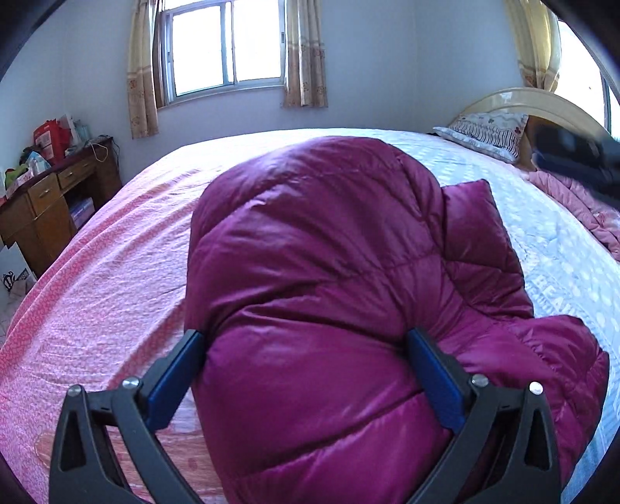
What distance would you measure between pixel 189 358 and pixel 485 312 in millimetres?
181

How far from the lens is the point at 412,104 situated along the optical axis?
5.688 ft

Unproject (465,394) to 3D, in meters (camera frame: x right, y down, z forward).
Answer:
(0.056, 0.045, 0.058)

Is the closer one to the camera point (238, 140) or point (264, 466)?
point (264, 466)

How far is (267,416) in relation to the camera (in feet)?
0.250

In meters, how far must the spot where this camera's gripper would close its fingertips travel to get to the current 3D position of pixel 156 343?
0.118

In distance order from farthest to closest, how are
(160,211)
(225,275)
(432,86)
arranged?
1. (432,86)
2. (160,211)
3. (225,275)

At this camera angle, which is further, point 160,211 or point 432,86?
point 432,86

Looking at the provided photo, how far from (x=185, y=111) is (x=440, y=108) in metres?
2.125

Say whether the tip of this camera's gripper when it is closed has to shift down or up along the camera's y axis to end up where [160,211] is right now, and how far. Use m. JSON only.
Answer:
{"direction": "up", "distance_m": 0.124}

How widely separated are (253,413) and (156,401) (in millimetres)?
38

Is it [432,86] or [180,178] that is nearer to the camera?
[180,178]

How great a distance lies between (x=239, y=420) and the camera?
7.9 cm

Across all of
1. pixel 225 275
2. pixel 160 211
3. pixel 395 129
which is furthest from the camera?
pixel 395 129

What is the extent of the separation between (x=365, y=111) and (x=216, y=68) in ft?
4.438

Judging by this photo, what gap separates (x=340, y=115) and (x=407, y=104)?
2.330ft

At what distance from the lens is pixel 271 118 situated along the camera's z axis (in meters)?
1.675

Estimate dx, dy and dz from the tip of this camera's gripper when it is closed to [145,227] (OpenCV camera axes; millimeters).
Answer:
(-237, -90, 170)

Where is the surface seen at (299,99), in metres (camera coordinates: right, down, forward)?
(-0.021, -1.295, 1.537)

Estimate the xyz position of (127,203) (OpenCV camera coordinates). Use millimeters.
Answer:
(-360, -125, 380)

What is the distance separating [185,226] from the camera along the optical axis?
0.293m

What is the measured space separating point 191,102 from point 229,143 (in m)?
1.140

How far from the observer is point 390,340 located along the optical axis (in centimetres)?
10.7

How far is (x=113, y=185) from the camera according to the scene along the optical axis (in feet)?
4.651

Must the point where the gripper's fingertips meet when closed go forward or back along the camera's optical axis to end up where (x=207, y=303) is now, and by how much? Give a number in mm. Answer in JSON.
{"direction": "back", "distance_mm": 23}

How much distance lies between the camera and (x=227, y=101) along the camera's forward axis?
1.497m

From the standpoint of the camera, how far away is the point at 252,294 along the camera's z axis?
0.338 feet
